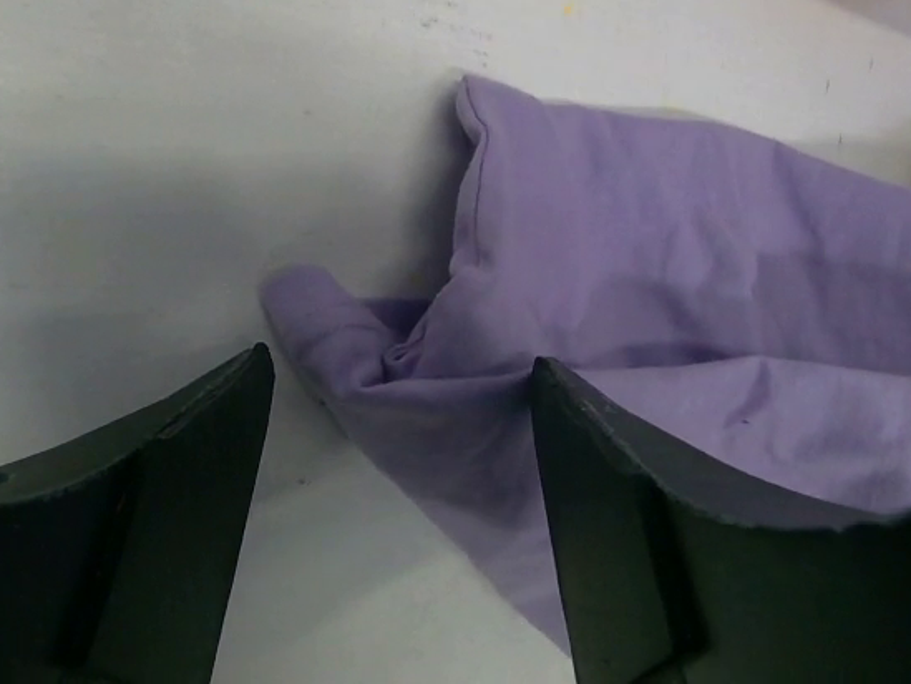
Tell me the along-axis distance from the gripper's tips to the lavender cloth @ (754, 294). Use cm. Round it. Around 9cm
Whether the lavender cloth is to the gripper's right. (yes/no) Yes
